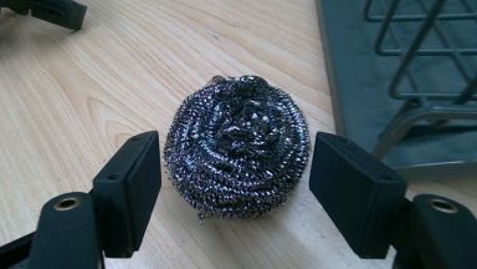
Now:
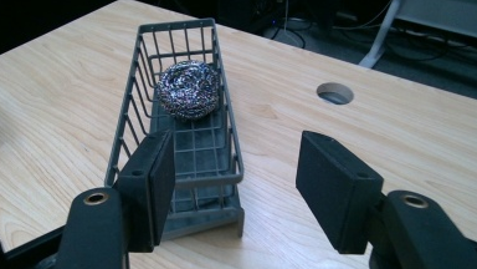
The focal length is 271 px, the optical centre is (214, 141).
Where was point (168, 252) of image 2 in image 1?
hidden
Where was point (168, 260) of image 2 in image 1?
hidden
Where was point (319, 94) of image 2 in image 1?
out of view
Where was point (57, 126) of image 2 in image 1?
[169, 8]
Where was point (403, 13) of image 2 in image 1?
out of view
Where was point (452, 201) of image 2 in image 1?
out of view
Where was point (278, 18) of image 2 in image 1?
out of view
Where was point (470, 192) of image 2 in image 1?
out of view
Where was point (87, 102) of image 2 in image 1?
out of view
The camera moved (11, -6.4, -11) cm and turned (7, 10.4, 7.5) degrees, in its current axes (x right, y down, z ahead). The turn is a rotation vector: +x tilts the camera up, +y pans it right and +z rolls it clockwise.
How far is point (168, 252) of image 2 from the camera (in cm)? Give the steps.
In image 1: hidden, so can't triangulate
Depth by eye ≈ 24.5 cm
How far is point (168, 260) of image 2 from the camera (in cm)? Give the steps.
In image 1: hidden, so can't triangulate
Depth by eye ≈ 23.9 cm
